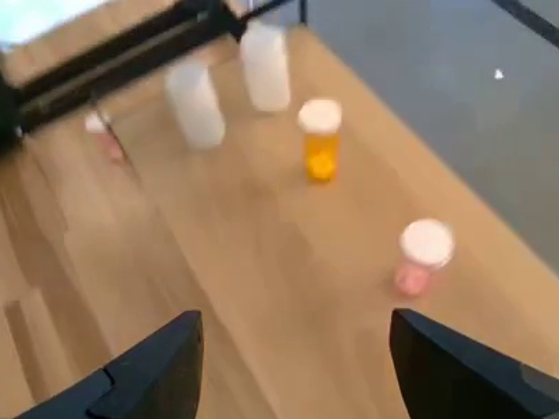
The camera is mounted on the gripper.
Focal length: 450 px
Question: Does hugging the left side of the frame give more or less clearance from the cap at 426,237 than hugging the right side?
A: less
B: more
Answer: B

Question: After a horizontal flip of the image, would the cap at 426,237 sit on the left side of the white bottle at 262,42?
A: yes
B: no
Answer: A

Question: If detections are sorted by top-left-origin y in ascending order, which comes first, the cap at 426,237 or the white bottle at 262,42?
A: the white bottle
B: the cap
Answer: A

